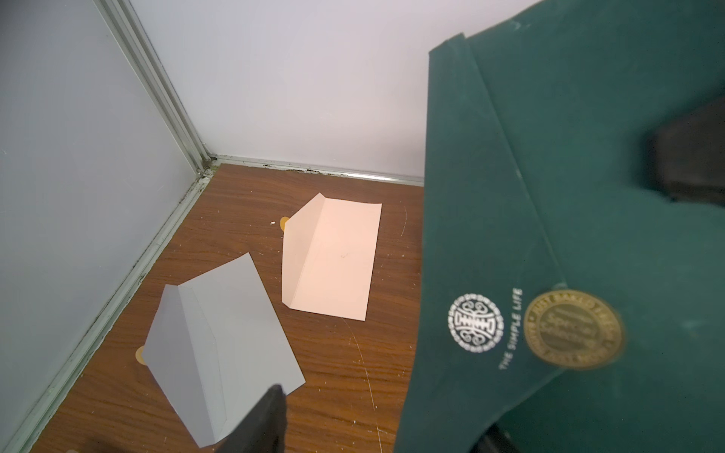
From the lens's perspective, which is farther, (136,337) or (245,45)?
(245,45)

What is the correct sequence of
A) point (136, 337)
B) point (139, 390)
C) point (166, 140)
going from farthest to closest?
point (166, 140), point (136, 337), point (139, 390)

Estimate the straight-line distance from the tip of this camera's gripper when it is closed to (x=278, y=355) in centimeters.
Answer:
27.0

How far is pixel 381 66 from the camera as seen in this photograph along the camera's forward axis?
1.272 ft

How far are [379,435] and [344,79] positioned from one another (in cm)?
47.1

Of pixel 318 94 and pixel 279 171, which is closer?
pixel 318 94

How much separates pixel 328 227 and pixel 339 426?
271 millimetres

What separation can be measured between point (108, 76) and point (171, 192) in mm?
185

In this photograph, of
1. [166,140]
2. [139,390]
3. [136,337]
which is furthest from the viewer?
[166,140]

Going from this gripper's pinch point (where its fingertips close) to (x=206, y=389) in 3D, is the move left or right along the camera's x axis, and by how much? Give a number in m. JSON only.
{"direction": "left", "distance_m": 0.189}

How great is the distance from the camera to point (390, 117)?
17.43 inches

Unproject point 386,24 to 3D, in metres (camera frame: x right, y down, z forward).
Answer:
(0.033, -0.285, 0.349)

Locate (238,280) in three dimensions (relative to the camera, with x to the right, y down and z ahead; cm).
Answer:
(-18.8, 4.9, 38.6)

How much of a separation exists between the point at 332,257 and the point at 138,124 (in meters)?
0.393

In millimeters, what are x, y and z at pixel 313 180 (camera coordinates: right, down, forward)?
(-98, -123, 512)

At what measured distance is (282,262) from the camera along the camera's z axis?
404 mm

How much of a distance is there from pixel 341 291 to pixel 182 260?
26.0cm

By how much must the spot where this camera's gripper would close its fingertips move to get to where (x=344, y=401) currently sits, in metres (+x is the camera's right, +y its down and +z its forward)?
(-0.022, 0.123, 0.209)

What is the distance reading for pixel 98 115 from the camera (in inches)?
14.81

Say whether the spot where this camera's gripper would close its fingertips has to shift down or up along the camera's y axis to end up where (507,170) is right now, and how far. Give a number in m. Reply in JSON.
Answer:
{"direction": "up", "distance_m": 0.080}

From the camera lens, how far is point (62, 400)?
0.298 metres

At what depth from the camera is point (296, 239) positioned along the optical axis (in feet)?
1.397

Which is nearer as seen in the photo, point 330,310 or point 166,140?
point 330,310

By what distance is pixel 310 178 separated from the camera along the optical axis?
51.6 centimetres

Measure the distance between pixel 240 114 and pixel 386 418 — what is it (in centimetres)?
53.3

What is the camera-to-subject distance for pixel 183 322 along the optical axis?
34.9cm

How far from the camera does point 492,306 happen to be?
9.0cm
